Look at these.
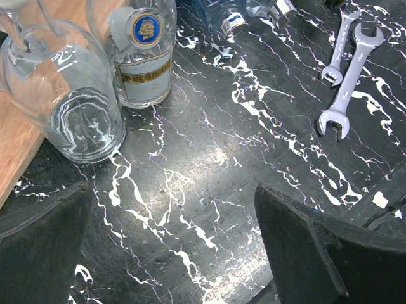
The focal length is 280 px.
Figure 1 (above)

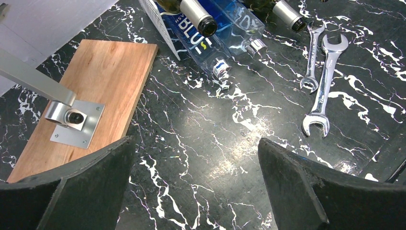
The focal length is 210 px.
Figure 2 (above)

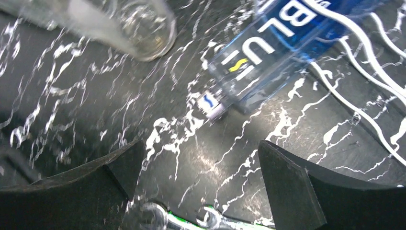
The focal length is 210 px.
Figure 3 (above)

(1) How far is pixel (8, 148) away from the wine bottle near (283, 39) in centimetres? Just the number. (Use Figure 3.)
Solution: 47.4
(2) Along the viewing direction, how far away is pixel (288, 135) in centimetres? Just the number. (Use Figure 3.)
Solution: 26.9
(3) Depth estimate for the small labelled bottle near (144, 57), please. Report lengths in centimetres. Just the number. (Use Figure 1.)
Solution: 26.8
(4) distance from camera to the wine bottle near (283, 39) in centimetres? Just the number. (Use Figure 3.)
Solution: 19.7
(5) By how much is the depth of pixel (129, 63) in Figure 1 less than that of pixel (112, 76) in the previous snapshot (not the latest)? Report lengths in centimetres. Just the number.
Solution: 20.1
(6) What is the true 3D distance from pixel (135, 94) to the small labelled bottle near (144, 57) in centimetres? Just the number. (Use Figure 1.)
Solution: 6.8
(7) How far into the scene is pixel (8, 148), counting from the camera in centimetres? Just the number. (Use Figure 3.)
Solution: 36.6
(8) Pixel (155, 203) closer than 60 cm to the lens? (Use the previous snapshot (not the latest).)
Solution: yep
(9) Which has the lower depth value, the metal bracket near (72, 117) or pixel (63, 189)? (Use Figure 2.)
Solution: pixel (63, 189)
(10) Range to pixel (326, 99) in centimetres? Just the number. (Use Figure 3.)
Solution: 26.0
